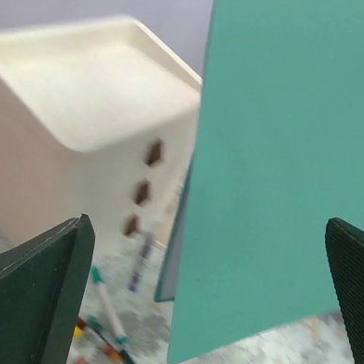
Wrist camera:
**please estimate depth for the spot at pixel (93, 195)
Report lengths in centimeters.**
approx. 49.5 centimetres

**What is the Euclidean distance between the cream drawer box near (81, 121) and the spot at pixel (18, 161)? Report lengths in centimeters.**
approx. 9.7 centimetres

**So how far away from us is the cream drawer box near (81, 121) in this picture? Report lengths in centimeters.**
approx. 47.0 centimetres

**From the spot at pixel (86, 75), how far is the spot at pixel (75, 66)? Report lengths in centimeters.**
approx. 2.4 centimetres

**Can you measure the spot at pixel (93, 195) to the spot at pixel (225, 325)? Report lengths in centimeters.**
approx. 27.2 centimetres

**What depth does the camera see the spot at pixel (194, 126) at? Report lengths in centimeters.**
approx. 59.5 centimetres

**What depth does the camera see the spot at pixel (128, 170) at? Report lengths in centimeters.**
approx. 52.1 centimetres

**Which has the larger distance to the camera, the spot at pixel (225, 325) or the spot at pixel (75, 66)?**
the spot at pixel (75, 66)

